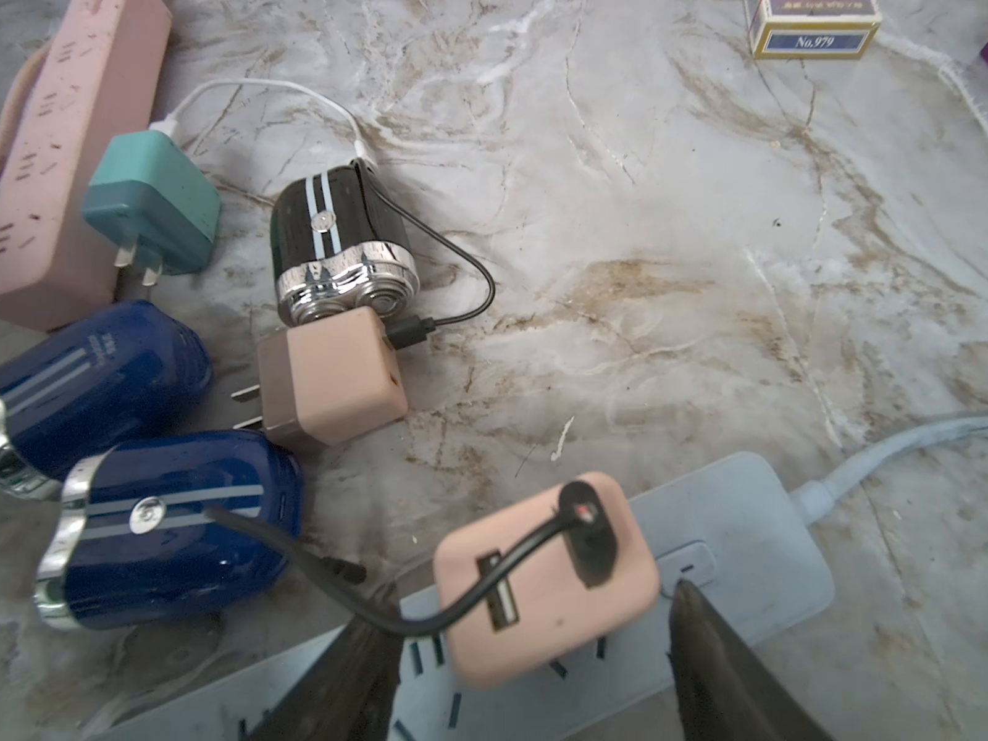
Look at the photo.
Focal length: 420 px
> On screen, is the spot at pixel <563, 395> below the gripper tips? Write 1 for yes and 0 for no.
0
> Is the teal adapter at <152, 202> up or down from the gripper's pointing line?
up
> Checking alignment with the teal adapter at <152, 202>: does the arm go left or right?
left
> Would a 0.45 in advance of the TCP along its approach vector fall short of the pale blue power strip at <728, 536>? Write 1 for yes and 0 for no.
1
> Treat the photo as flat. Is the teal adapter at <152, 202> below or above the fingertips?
above
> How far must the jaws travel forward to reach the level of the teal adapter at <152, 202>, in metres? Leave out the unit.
0.123
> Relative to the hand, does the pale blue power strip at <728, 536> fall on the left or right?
right
